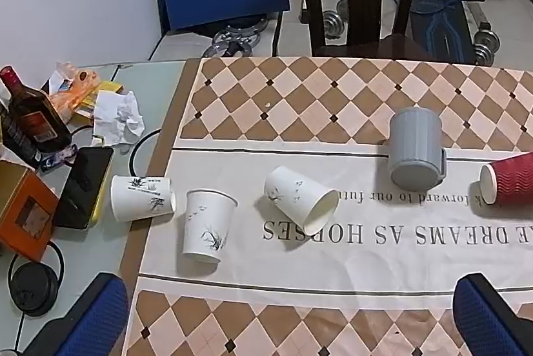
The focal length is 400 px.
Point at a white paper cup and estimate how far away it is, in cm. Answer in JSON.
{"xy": [210, 224], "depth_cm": 54.6}
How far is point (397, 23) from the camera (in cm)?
138.5
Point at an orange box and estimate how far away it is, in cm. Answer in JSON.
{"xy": [18, 210], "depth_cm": 52.7}
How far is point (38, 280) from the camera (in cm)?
54.2
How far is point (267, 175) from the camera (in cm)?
65.9
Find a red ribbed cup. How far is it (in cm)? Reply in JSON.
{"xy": [521, 178], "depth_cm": 54.4}
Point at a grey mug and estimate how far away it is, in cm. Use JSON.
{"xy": [416, 148], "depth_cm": 57.7}
